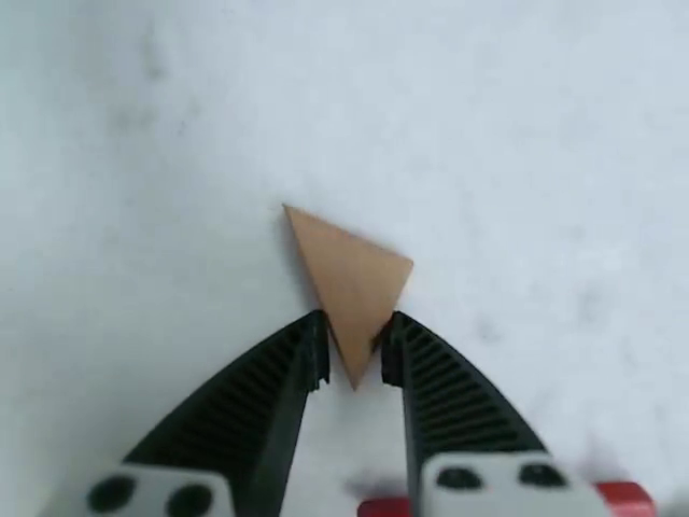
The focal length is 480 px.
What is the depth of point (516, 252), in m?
0.120
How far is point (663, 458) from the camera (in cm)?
12.4
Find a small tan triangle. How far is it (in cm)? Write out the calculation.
Location: (351, 276)
Edges: (318, 297), (411, 261)
Apparent size = √((411 − 318)² + (297 − 261)²) = 100 px
Physical size ≈ 2.5 cm
Distance = focal length × physical size ÷ apparent size = 480 × 2.5 ÷ 100 = 12.0 cm
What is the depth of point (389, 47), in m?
0.118
